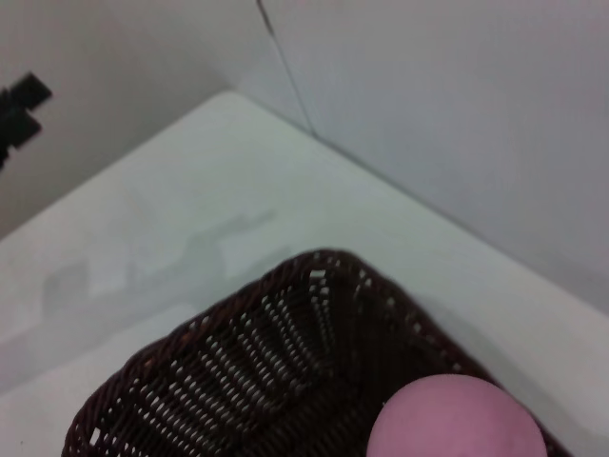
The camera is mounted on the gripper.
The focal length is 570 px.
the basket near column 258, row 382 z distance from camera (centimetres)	42
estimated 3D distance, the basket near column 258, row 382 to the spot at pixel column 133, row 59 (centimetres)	59
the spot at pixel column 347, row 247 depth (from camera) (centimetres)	53
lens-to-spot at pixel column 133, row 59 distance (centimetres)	84
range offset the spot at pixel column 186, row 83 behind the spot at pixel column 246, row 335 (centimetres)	49
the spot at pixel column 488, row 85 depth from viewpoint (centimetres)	34
